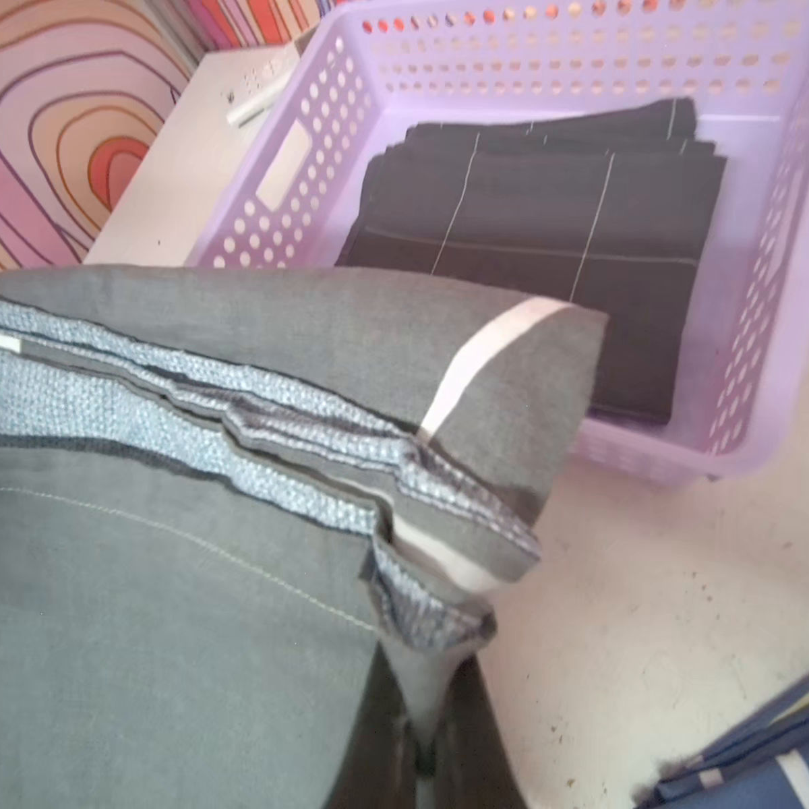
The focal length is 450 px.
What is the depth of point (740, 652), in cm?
21.2
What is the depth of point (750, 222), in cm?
27.0
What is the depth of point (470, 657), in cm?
8.4
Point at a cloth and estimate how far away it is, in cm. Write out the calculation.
Position in the image: (565, 209)
Endpoints: (362, 195), (696, 267)
Size in pixels = √((696 − 362)² + (267 − 195)²) = 342 px
Actual size ≈ 24.7 cm
Depth = focal length × actual size ÷ size in pixels = 450 × 24.7 ÷ 342 = 32.5 cm
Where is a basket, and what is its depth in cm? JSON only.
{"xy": [404, 63], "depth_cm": 35.6}
